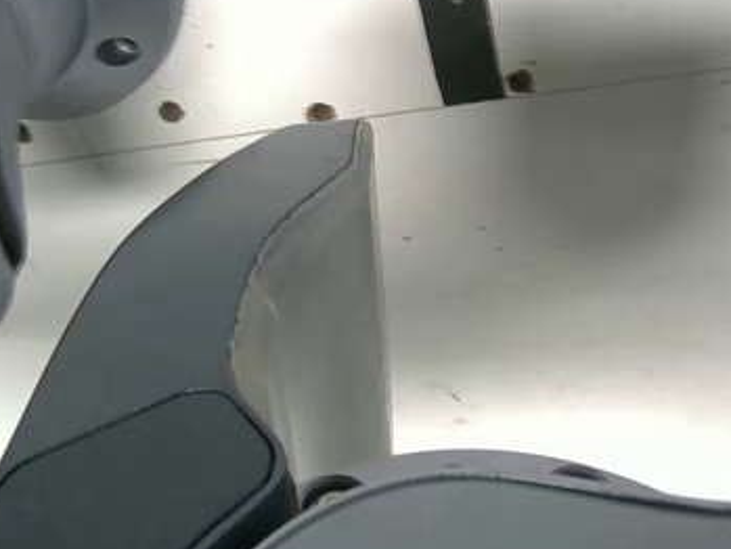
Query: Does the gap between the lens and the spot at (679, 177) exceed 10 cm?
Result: Yes
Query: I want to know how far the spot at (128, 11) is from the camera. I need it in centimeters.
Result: Close to 23.0 cm.
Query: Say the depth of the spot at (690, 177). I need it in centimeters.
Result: I'd estimate 26.4 cm.
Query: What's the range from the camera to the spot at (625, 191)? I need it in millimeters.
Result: It's roughly 271 mm from the lens.
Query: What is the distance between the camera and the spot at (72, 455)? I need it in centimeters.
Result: The camera is 7.3 cm from the spot at (72, 455).
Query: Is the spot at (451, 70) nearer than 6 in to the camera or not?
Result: No
